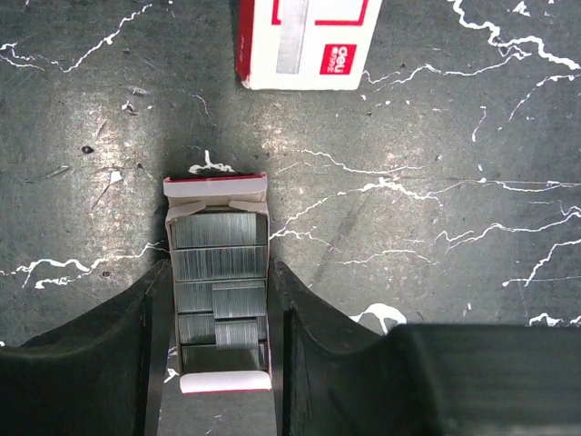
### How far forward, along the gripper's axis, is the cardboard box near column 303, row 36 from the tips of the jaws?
3.8 cm.

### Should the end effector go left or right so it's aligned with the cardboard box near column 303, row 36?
Right.

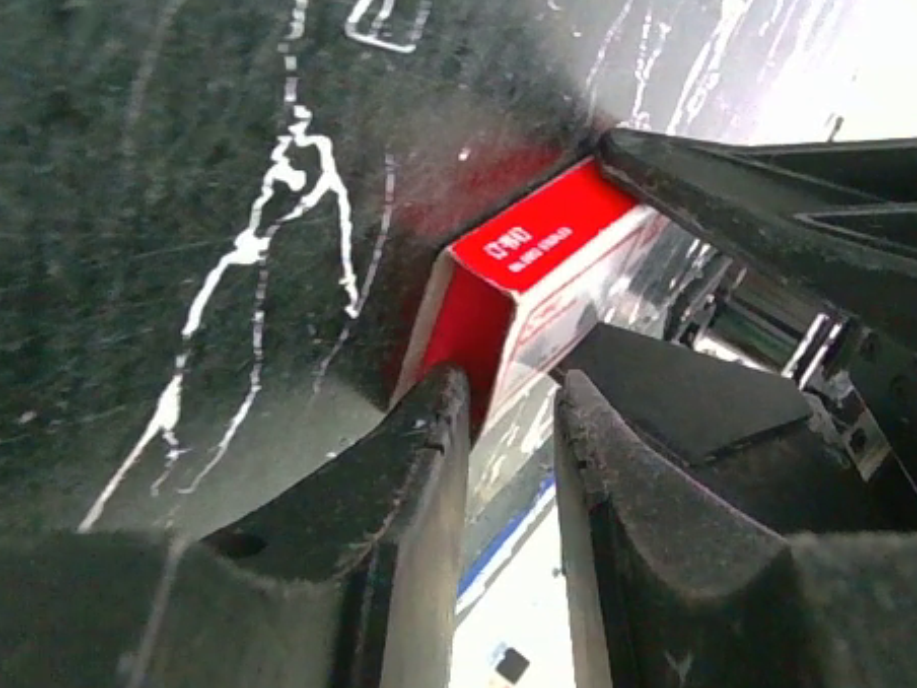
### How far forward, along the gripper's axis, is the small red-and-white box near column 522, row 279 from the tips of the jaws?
0.7 cm.

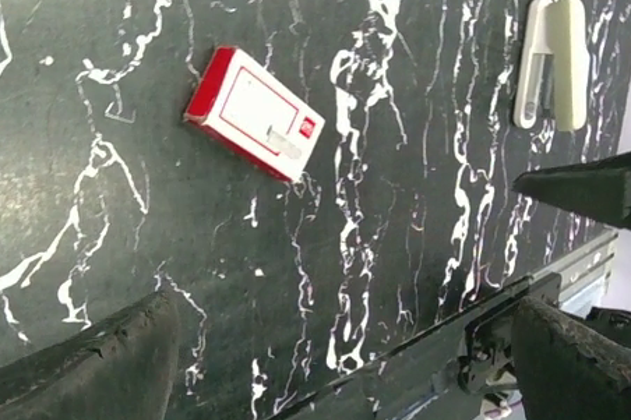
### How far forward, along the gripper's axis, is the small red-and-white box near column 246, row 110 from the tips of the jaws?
13.8 cm.

